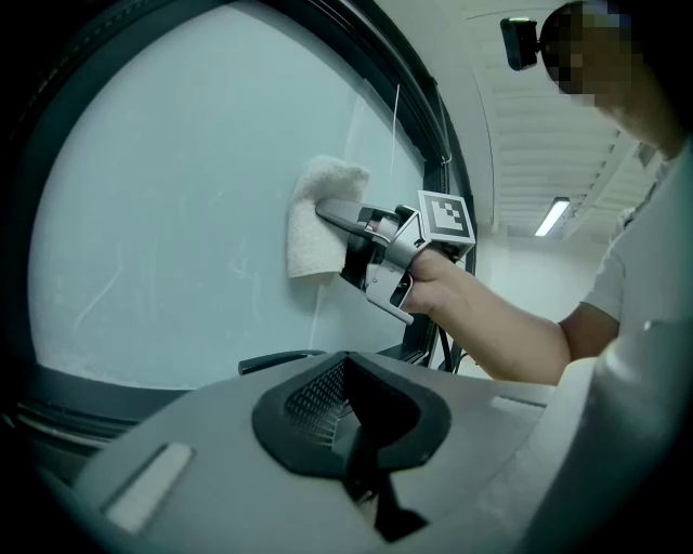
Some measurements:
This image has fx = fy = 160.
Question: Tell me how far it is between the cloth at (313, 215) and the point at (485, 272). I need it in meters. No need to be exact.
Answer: Approximately 3.47 m.

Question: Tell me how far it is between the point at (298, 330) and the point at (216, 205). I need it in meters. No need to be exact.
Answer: Approximately 0.20 m.

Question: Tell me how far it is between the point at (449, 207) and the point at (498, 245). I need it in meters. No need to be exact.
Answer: Approximately 3.61 m.

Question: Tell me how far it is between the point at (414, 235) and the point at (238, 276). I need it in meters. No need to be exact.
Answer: Approximately 0.20 m.

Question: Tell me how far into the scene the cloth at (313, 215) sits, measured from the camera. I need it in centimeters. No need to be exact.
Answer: Approximately 20 cm.

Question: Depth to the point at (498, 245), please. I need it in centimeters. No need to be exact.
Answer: Approximately 242 cm.

